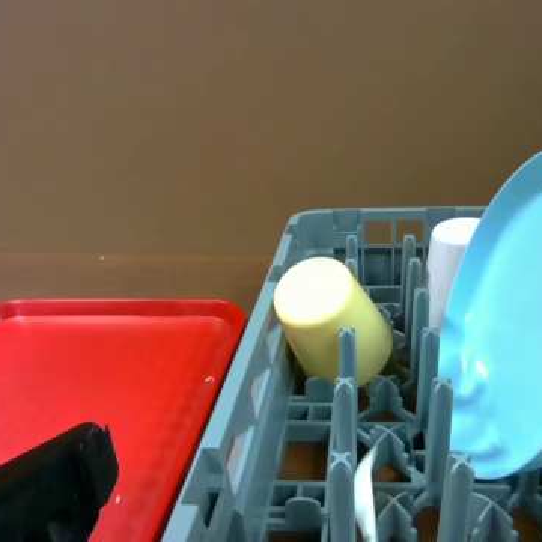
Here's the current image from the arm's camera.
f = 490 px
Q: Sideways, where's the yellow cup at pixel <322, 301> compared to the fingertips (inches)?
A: left: 0.5 inches
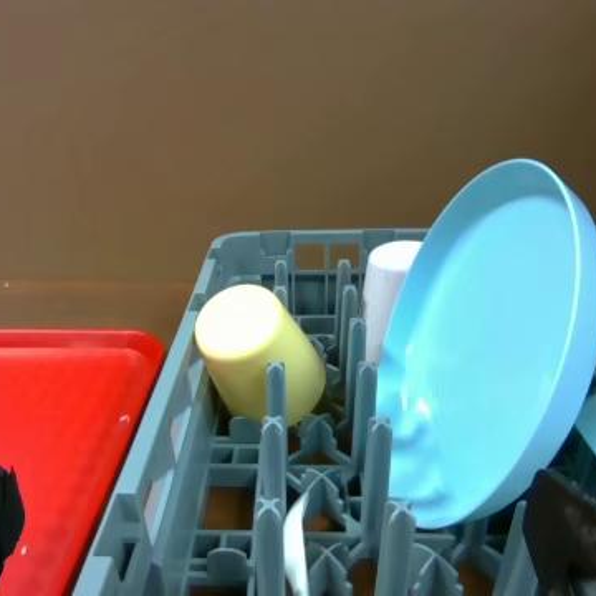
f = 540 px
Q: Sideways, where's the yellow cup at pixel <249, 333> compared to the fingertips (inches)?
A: left: 0.5 inches
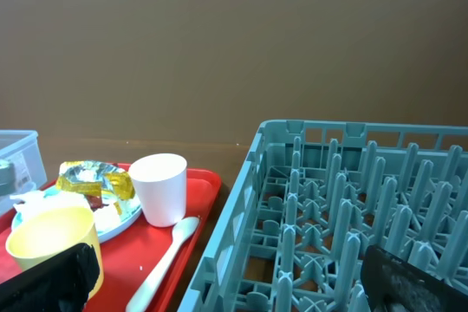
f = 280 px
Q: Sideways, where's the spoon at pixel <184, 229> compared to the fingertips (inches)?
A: left: 2.3 inches
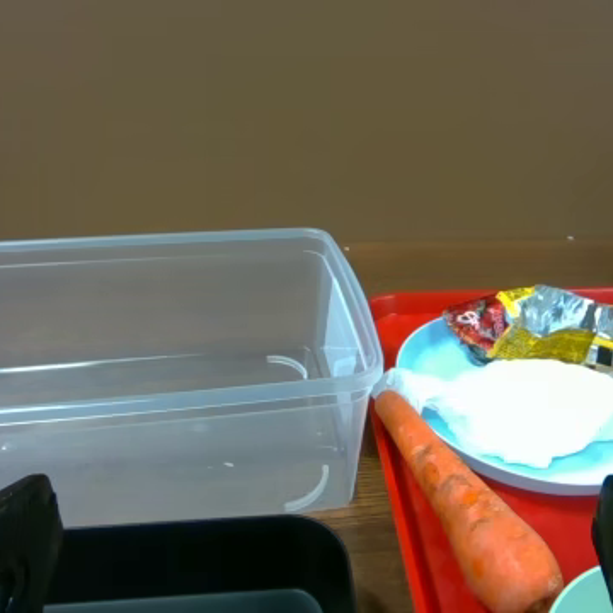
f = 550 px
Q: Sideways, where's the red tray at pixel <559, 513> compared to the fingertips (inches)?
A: right: 4.9 inches
